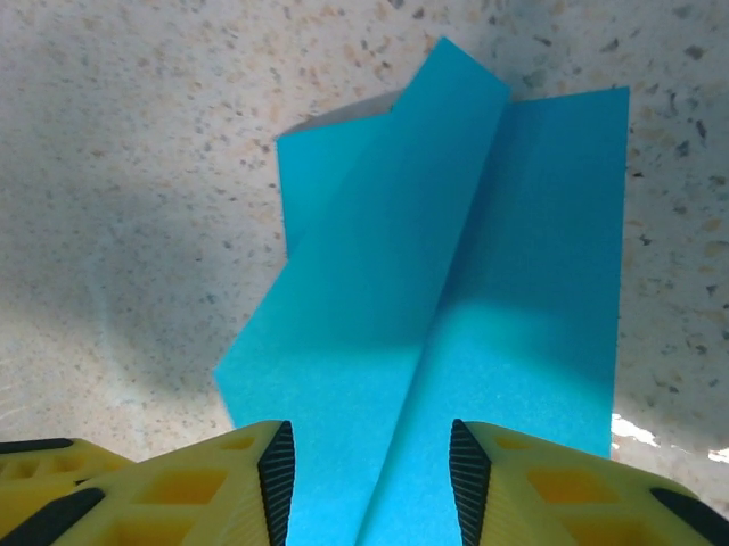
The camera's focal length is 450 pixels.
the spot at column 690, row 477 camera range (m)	0.095
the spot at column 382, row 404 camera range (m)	0.127
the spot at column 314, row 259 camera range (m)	0.123
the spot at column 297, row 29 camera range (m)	0.125
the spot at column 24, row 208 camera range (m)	0.262
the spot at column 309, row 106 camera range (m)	0.129
